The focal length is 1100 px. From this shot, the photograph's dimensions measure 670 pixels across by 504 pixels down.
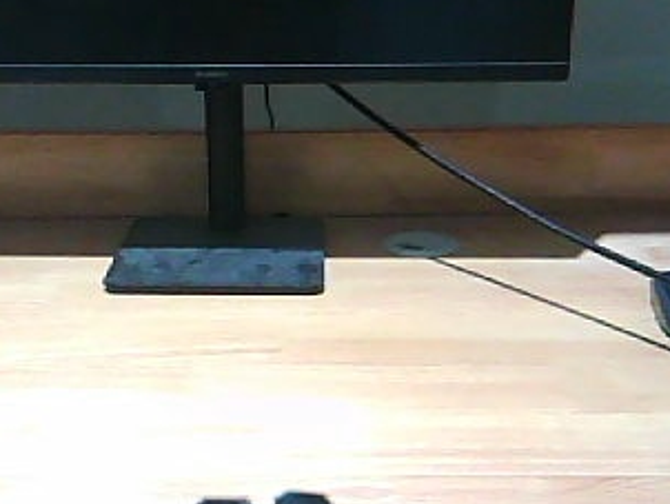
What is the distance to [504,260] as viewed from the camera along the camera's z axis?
36.72 inches

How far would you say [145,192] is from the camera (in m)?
1.012

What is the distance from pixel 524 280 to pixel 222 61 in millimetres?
294

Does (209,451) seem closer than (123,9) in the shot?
Yes

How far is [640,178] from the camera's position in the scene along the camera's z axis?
1071 mm

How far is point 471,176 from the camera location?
3.148 ft

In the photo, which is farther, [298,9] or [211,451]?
[298,9]

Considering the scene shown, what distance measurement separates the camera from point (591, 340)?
0.778m

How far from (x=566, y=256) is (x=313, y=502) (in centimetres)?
86.4

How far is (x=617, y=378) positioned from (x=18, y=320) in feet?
1.356

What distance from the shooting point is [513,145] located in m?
1.048

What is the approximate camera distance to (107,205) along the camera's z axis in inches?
39.86

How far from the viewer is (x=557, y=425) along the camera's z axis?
0.658 m

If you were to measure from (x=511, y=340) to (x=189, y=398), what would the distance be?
0.236m

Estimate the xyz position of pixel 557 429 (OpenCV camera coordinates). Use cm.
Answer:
(13.0, 10.4, 65.2)

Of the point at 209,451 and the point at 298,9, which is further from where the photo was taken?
the point at 298,9

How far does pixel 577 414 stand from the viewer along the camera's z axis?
0.671 metres

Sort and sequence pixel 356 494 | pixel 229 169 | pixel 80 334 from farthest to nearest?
pixel 229 169 > pixel 80 334 > pixel 356 494

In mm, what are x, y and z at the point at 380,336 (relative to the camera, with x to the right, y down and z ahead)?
(32, 59, 774)

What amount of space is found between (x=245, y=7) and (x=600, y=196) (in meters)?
0.417

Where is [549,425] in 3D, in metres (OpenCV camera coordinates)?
(0.126, 0.102, 0.657)

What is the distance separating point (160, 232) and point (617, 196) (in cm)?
43.8

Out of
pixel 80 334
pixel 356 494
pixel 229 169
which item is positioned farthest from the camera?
pixel 229 169
